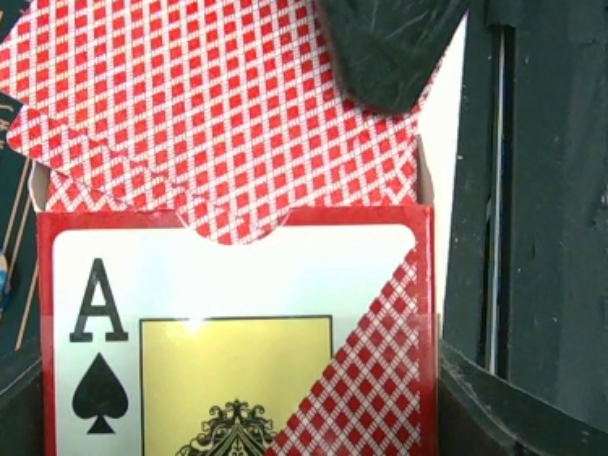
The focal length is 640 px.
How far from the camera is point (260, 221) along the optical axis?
10.5 cm

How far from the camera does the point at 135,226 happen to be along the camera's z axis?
0.337 feet

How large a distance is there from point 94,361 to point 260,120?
4.8 cm

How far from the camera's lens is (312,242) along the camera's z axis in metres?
0.104

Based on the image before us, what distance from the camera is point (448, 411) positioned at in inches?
3.66

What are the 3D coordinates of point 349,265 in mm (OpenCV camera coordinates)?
(7, 6, 104)

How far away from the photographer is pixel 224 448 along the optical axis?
0.328 ft

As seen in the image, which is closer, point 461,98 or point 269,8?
point 269,8

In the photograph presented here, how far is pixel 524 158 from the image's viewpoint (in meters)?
0.406

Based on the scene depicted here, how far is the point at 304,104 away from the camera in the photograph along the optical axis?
11.2 centimetres

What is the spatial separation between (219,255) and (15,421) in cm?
3.9

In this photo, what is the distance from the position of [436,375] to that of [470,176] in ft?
1.019

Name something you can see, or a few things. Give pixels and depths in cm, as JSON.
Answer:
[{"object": "card box", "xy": [235, 427], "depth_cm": 10.0}, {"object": "cards", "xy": [196, 54], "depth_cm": 11.3}]

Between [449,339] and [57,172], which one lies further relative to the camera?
[449,339]

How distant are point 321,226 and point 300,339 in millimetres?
19

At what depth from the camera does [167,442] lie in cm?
9.9

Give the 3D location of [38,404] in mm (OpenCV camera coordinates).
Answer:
(-39, 26, 89)

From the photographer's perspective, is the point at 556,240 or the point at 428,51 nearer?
the point at 428,51
